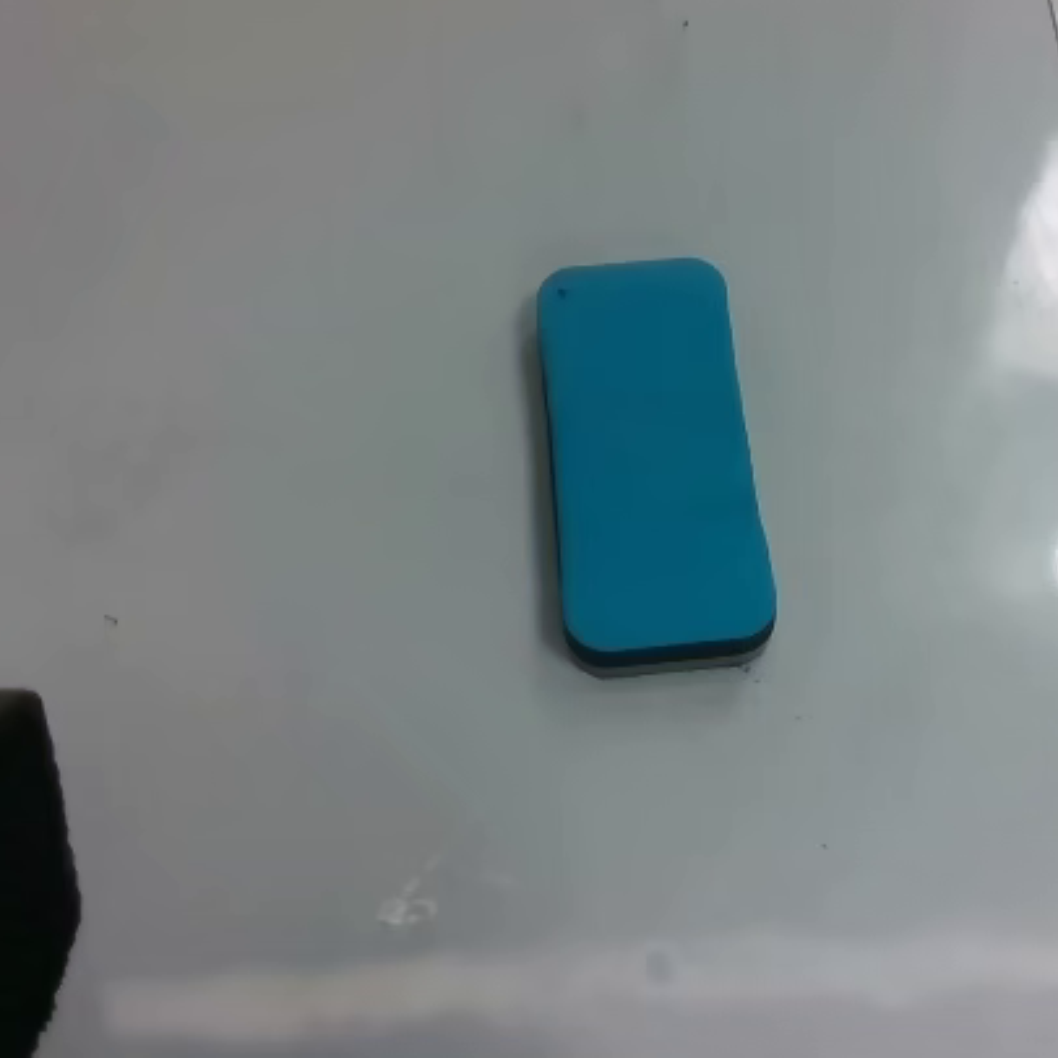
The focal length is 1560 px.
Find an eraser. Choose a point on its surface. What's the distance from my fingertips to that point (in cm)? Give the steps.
Where the fingertips would meet: pixel (743, 845), depth ≈ 12.0 cm
Eraser: pixel (650, 462), depth ≈ 42.9 cm
Ahead = object depth - fingertip depth = 42.9 - 12.0 = 30.9 cm
Right of the fingertips ≈ -1.4 cm
Down from the fingertips ≈ -2.5 cm
Total distance = √(ahead² + right² + down²) = √(30.9² + (-1.4)² + (-2.5)²) = 31.0 cm
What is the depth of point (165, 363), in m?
0.459
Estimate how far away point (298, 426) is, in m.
0.449
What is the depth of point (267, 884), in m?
0.378
